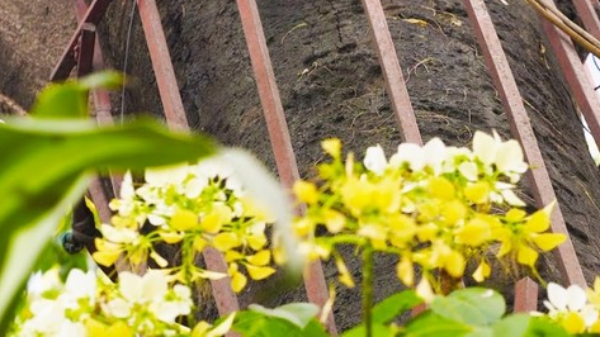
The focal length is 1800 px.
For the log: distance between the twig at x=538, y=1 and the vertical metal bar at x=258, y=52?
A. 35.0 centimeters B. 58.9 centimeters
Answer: A.
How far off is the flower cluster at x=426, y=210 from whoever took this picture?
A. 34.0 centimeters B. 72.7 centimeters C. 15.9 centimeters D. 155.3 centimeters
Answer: D.
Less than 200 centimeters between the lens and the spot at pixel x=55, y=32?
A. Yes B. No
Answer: B.
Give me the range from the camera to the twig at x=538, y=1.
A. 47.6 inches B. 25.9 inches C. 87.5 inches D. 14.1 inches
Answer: C.
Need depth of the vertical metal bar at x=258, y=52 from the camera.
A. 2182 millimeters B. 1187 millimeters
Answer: A.
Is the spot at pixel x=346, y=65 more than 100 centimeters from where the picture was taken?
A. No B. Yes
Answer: B.
